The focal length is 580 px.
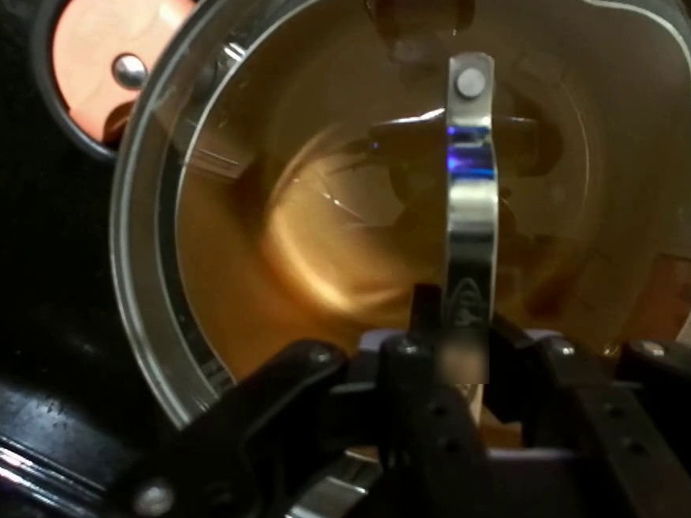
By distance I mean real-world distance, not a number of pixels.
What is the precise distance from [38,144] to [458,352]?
347 mm

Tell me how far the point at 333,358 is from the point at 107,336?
36.1 cm

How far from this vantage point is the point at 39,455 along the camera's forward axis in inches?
18.87

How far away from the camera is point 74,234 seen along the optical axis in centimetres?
40.7

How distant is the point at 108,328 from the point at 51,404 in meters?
0.091

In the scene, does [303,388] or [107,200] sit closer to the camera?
[303,388]

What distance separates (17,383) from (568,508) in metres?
0.476

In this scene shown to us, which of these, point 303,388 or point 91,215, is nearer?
point 303,388

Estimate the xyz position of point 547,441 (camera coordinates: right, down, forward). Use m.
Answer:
(0.040, 0.036, 0.116)

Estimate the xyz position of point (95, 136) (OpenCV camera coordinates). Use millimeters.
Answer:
(-96, -47, 222)

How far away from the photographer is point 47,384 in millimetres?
454

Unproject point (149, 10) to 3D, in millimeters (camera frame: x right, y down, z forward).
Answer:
(-69, -87, 202)

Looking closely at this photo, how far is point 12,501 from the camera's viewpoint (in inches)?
18.82

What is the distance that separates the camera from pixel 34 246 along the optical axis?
0.412 m

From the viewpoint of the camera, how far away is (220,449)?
0.094 m

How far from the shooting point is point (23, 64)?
36.7cm

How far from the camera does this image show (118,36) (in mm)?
206

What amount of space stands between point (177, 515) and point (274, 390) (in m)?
0.034

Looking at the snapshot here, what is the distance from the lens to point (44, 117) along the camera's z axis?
379 mm

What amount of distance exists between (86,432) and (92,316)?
108 millimetres
